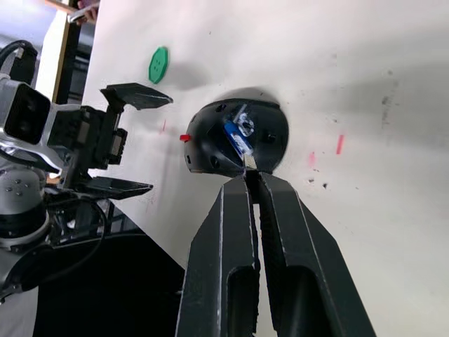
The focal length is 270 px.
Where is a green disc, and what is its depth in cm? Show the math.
Location: (159, 61)
Endpoints: (153, 82), (164, 47)
Apparent size = √((164 − 153)² + (82 − 47)²) = 37 px
True size ≈ 4.6 cm
Depth = focal length × true size ÷ apparent size = 270 × 4.6 ÷ 37 = 33.6 cm
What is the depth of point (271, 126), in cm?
18.6
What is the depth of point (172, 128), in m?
0.31
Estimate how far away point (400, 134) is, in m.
0.13
